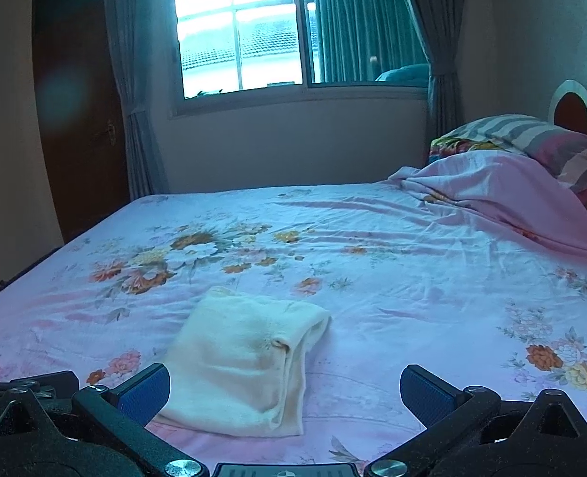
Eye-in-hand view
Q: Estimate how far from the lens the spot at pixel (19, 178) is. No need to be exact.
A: Around 2.09 m.
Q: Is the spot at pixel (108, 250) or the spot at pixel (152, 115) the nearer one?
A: The spot at pixel (108, 250).
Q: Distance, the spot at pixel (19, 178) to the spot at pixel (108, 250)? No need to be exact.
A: Around 2.00 m.
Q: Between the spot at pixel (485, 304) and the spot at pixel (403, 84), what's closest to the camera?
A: The spot at pixel (485, 304).
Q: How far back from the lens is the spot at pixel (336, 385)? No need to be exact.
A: Around 0.40 m.
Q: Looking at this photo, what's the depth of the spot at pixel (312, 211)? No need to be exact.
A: Around 1.09 m.
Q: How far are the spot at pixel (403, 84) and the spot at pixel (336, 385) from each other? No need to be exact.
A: Around 2.05 m.
